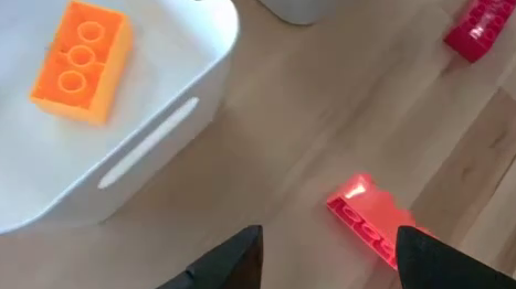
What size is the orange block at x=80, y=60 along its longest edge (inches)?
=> Around 2.6in.
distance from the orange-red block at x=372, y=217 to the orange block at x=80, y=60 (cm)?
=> Around 18.8cm.
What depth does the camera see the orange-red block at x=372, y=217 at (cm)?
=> Around 20.5cm.
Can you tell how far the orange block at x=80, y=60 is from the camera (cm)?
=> Around 19.9cm.
